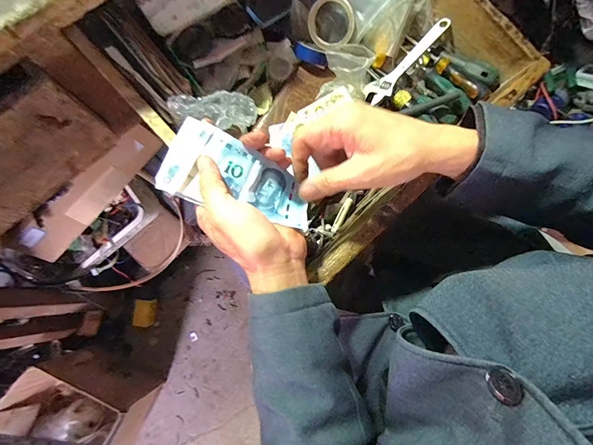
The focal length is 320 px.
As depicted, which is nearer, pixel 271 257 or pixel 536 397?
pixel 536 397

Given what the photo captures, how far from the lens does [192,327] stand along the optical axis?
1.00 metres

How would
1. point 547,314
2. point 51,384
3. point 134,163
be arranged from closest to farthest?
point 547,314, point 134,163, point 51,384

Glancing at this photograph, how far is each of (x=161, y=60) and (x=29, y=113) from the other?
14.8 cm

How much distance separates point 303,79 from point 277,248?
0.27 meters

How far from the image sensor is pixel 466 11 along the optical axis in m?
0.40

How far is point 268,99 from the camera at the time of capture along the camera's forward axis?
16.80 inches

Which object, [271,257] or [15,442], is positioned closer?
[271,257]

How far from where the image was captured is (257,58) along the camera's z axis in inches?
15.93

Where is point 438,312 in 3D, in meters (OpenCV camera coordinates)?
(0.105, 0.066, 0.237)

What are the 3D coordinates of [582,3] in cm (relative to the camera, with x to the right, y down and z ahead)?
(51.0, -38.9, 57.1)

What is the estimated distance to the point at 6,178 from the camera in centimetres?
36.7

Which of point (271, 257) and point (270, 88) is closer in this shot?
point (271, 257)

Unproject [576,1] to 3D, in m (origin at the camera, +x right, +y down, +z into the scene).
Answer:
(0.501, -0.395, 0.573)

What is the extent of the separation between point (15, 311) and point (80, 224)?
0.21m

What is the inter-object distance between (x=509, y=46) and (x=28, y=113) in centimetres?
54.8

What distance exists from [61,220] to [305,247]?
59.8cm

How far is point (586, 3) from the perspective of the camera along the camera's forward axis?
571 millimetres

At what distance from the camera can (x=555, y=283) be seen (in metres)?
0.21

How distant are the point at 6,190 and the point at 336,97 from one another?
16.51 inches

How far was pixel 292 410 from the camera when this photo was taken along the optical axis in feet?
0.87

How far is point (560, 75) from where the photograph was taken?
1.948 feet

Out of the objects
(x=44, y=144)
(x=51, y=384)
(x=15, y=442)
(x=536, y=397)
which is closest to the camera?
(x=536, y=397)
